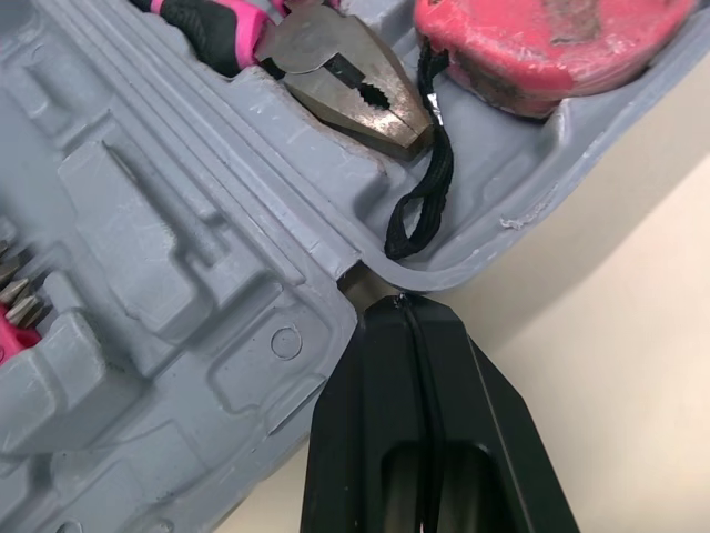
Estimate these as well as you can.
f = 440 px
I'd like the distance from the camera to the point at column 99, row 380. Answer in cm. 10.1 centimetres.
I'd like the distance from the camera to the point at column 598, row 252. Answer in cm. 10.4 centimetres.
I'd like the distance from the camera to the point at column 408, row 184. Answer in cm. 11.0 centimetres.
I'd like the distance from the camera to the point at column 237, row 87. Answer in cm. 12.1 centimetres.
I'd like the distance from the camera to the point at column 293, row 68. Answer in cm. 12.1 centimetres.
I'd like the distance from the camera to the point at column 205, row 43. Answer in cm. 12.9 centimetres.
